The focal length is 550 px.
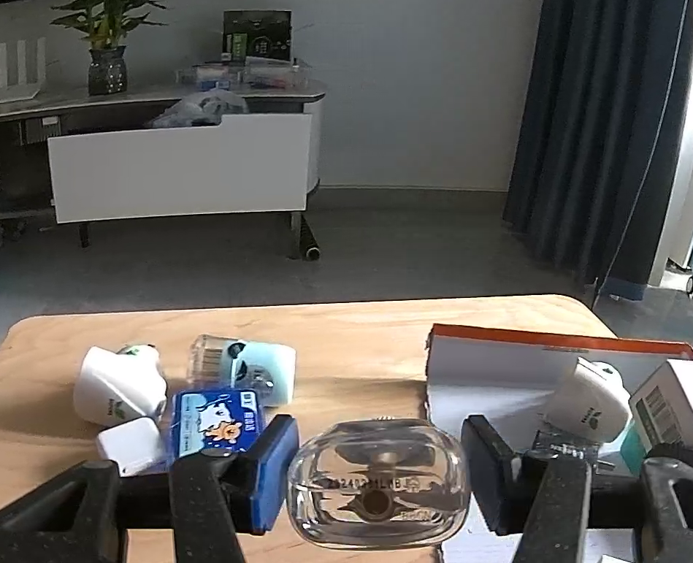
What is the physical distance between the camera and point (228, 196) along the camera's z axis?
1171 mm

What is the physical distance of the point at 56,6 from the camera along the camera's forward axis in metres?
1.19

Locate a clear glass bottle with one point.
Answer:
[377, 485]

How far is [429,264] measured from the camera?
1409mm

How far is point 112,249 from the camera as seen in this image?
1368 millimetres

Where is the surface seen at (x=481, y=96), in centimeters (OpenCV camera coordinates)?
(40.5, -57.0, 156.9)

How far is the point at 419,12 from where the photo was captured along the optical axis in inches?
55.93

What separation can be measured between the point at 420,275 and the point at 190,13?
94.2 cm

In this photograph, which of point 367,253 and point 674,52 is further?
point 367,253

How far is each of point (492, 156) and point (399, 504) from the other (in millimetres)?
1691

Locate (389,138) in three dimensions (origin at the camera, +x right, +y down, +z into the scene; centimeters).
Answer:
(12.6, -43.2, 161.0)

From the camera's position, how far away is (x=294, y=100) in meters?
1.20

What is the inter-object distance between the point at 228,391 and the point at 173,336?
0.12 metres

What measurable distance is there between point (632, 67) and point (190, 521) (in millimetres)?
1329

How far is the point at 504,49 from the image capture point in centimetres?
149.9

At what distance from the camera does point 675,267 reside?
5.058 feet

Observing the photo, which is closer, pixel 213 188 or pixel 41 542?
pixel 41 542
